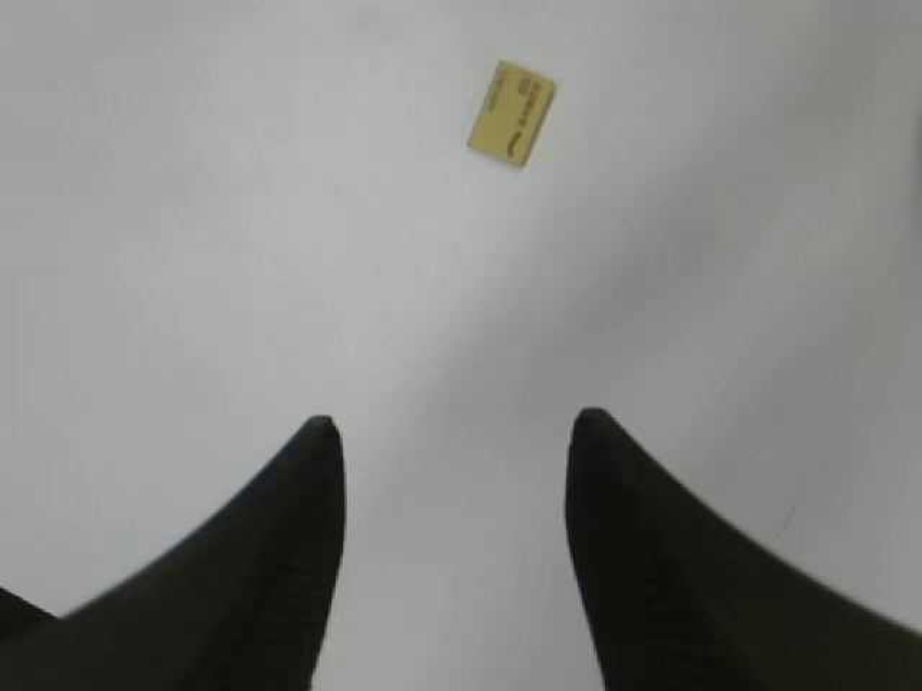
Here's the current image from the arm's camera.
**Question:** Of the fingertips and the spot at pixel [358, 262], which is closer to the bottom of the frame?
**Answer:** the fingertips

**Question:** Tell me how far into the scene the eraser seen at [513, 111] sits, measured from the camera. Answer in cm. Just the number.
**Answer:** 24.6

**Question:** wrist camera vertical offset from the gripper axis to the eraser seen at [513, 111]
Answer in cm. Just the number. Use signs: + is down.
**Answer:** -3.7

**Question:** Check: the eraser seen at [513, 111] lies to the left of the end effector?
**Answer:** no

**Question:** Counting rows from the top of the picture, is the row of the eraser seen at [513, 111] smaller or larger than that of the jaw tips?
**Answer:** smaller

